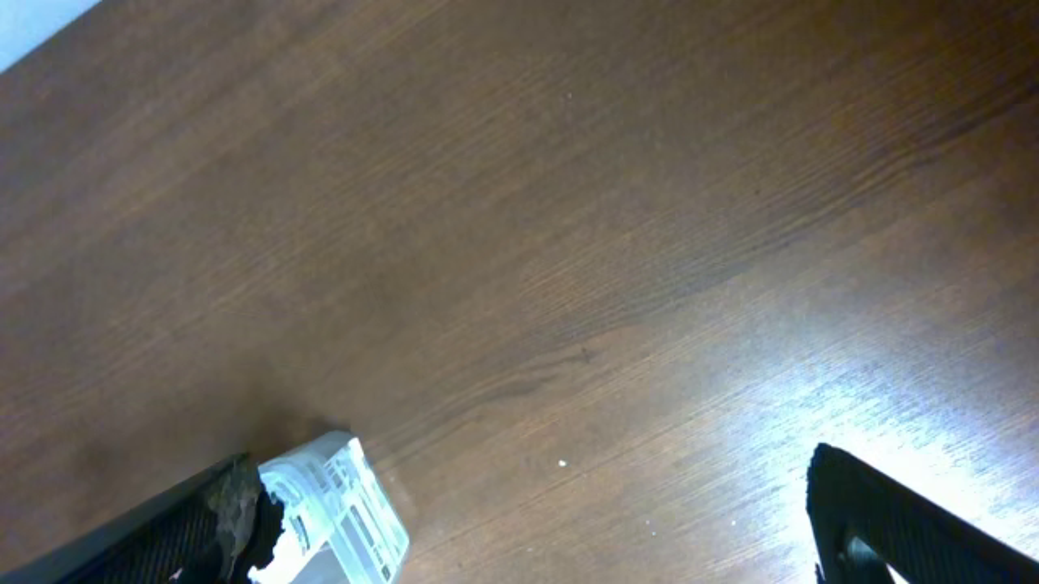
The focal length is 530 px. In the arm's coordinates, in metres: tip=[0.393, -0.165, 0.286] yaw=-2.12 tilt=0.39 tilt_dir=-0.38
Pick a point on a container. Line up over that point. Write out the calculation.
Container: at (344, 542)
Where the gripper would land: (544, 319)
Offset right in the picture ≈ -0.118 m
Offset up in the picture ≈ -0.131 m
Picture right, in the arm's axes = (cos(yaw), sin(yaw)) = (cos(-2.12), sin(-2.12)) = (-0.522, -0.853)
Picture up, in the arm's axes = (-sin(yaw), cos(yaw)) = (0.853, -0.522)
Move = offset right · picture right + offset up · picture up = -0.118 · (-0.522, -0.853) + (-0.131) · (0.853, -0.522) = (-0.050, 0.169) m
Target = tip + move = (0.393, -0.165) + (-0.050, 0.169) = (0.343, 0.004) m
Length of the move = √((-0.050)² + 0.169²) = 0.176 m
Lined up before the move (within 0.02 m)? 0.176 ≥ 0.02, so no
